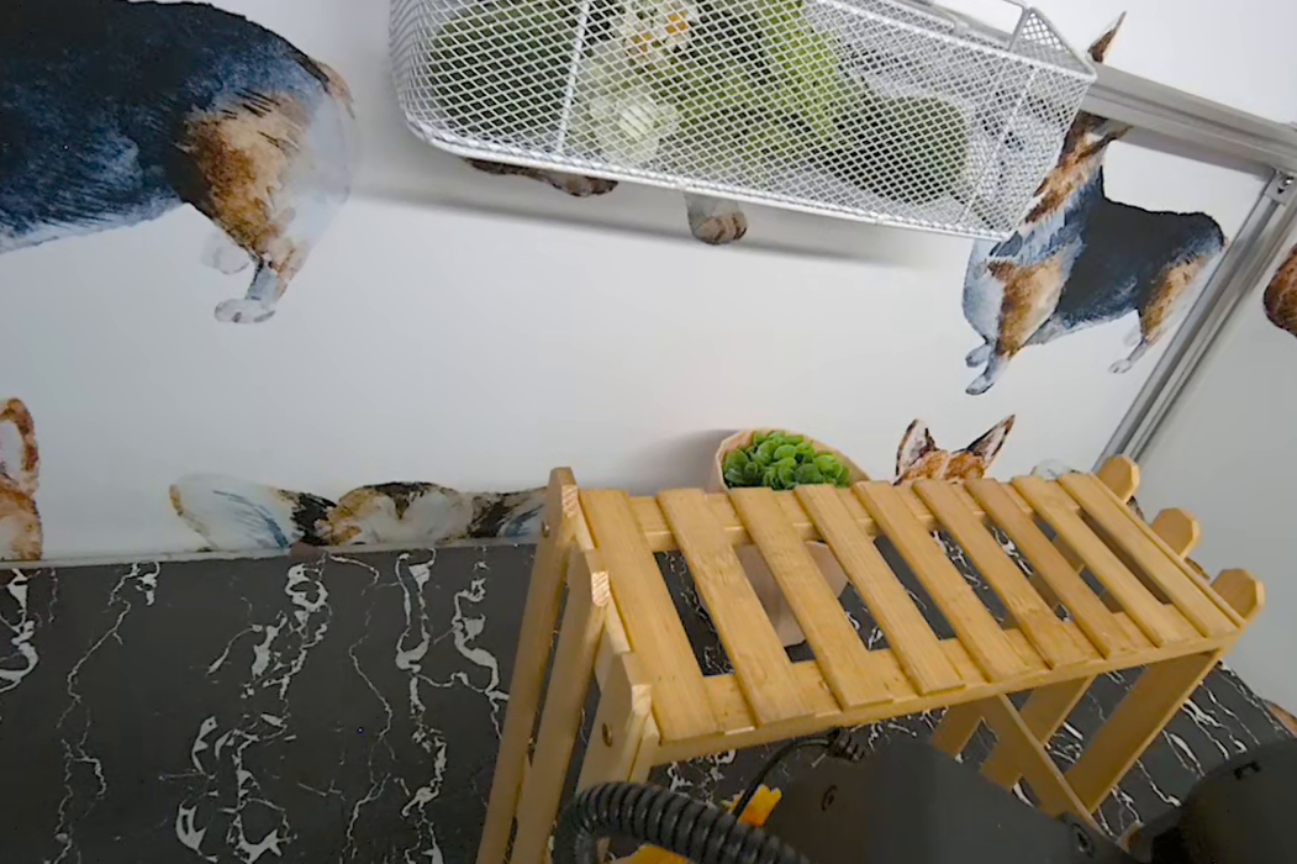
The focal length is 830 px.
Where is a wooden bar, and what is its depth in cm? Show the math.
Location: (834, 511)
Opposite edges: (819, 485), (944, 687)
Apparent span = √((944 − 819)² + (687 − 485)²) = 238 px
True span ≈ 9.2 cm
Distance from the camera = focal length × true span ÷ apparent span = 830 × 9.2 ÷ 238 = 32.1 cm
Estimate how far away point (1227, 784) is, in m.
0.173
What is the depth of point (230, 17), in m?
0.424
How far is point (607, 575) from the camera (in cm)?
26.4
